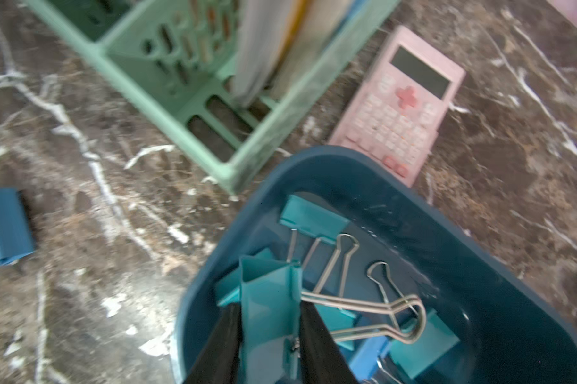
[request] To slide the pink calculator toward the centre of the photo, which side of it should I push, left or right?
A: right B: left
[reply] A
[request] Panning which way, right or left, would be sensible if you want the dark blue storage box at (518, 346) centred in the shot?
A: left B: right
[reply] B
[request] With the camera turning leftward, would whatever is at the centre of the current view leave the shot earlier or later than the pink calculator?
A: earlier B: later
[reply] B
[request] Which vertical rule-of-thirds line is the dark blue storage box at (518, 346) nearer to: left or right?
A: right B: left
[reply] A
